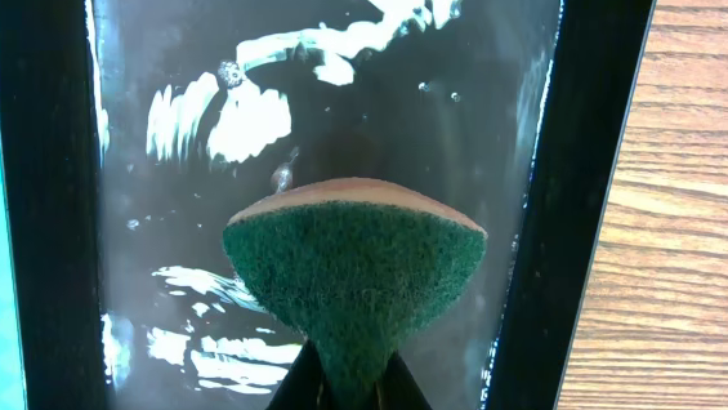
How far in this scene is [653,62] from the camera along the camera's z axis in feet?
0.559

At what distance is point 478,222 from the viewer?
17.8 centimetres

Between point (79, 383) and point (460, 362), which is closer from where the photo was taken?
point (79, 383)

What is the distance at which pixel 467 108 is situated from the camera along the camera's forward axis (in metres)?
0.165

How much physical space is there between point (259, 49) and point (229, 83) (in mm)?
17

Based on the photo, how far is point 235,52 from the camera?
15.1 cm

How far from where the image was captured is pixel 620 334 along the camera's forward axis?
203 millimetres

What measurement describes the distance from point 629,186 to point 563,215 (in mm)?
51

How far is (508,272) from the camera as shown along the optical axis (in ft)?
0.608

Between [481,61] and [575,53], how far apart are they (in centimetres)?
3.3

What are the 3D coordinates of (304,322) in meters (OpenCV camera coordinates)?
(-0.011, 0.022, 0.079)

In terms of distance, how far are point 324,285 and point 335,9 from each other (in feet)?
0.372

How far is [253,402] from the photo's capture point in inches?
7.53

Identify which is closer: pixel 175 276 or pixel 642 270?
pixel 175 276

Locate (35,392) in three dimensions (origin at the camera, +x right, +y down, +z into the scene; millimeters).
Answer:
(-112, 64, 138)

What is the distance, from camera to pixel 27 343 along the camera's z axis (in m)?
0.133

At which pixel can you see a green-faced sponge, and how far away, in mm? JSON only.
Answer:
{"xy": [352, 277], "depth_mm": 78}

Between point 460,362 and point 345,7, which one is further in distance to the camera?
point 460,362
